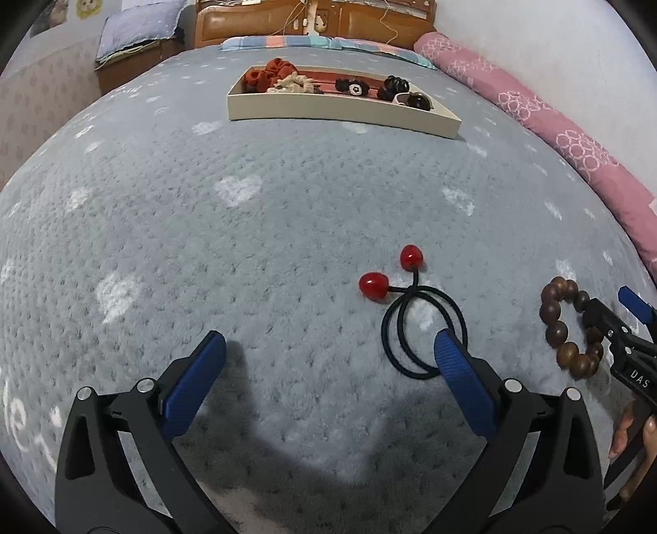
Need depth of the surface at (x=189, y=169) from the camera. About 7.8 inches
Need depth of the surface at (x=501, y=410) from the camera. About 2.1 inches
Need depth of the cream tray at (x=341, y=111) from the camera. About 11.1 inches
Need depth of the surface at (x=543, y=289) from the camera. About 6.0 inches
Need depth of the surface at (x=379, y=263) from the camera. About 6.2 inches
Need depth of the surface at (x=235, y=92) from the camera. About 11.1 inches
